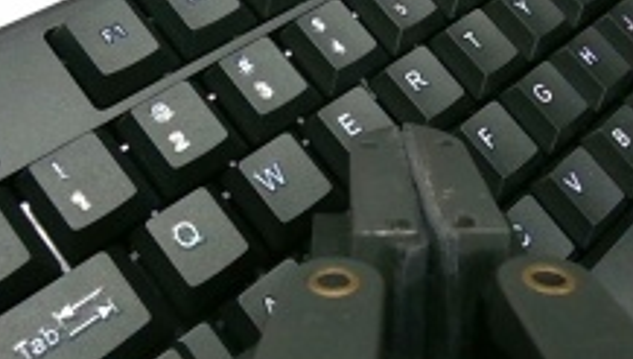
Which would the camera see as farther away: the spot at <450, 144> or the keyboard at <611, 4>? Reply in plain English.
Between the spot at <450, 144> and the keyboard at <611, 4>, the object deeper in the scene is the keyboard at <611, 4>.

